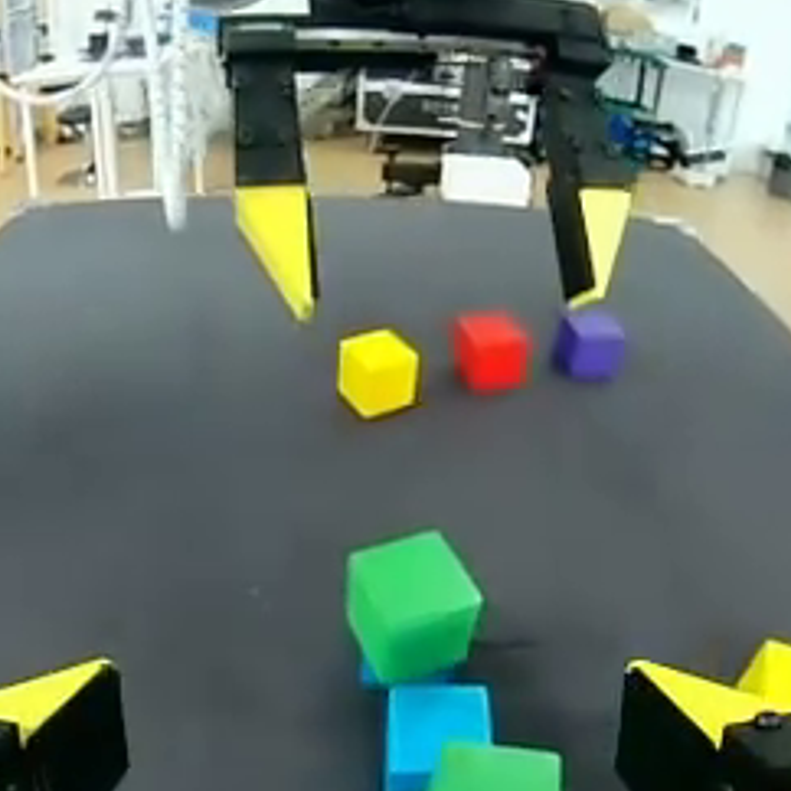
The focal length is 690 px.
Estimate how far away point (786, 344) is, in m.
0.47
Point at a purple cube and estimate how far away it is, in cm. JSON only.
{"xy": [589, 338], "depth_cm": 38.8}
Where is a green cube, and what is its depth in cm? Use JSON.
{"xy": [416, 603], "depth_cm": 18.7}
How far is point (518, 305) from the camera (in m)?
0.47
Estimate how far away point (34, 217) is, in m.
0.57
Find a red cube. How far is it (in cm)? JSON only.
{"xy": [488, 338], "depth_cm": 37.2}
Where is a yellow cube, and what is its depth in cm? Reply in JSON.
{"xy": [380, 370], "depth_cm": 34.5}
